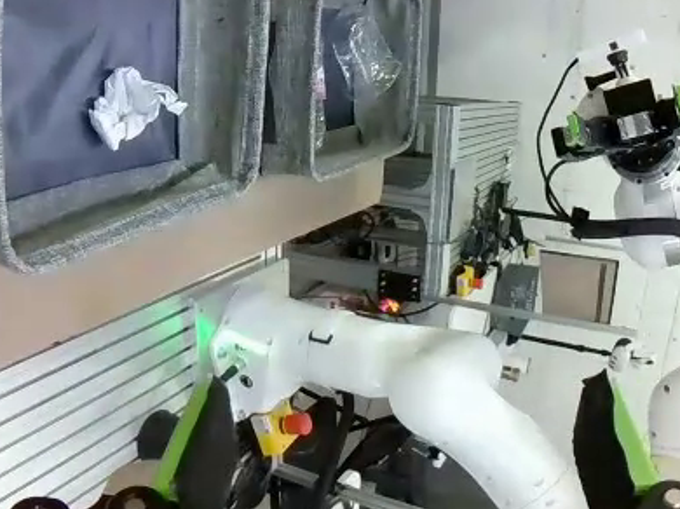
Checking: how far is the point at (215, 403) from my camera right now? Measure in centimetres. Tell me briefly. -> In this image, the depth of the point at (215, 403) is roughly 13.4 centimetres.
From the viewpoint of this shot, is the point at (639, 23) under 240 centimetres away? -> no
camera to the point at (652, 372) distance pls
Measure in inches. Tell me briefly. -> The camera sees the point at (652, 372) at a depth of 130.0 inches.
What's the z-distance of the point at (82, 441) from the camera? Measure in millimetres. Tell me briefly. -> In this image, the depth of the point at (82, 441) is roughly 713 millimetres.
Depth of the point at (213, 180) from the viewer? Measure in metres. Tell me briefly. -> Seen from the camera, the point at (213, 180) lies at a depth of 0.568 metres.
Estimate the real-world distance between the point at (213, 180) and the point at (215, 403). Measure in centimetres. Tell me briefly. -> The point at (213, 180) and the point at (215, 403) are 45.5 centimetres apart.
